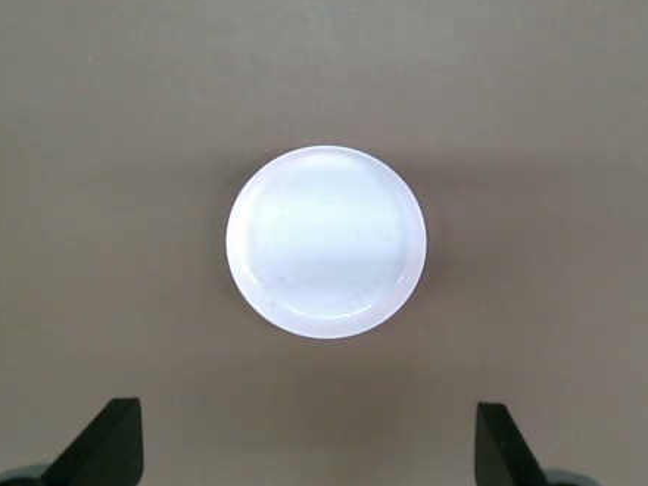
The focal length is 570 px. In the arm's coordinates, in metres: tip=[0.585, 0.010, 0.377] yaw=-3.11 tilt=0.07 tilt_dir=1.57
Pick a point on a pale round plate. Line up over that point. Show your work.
Pale round plate: pixel (326, 229)
Where the gripper would land: (336, 198)
Offset right in the image ≈ -0.010 m
Offset up in the image ≈ -0.029 m
Image right, in the arm's axes = (cos(yaw), sin(yaw)) = (cos(-3.11), sin(-3.11)) = (-1.000, -0.032)
Image up, in the arm's axes = (-sin(yaw), cos(yaw)) = (0.032, -1.000)
Move = offset right × image right + offset up × image up = -0.010 × (-1.000, -0.032) + (-0.029) × (0.032, -1.000) = (0.009, 0.029) m
Goal = tip + move = (0.585, 0.010) + (0.009, 0.029) = (0.594, 0.039) m
Distance to move = √(0.009² + 0.029²) = 0.030 m
Lined up before the move (within 0.02 m)? 0.030 ≥ 0.02, so no
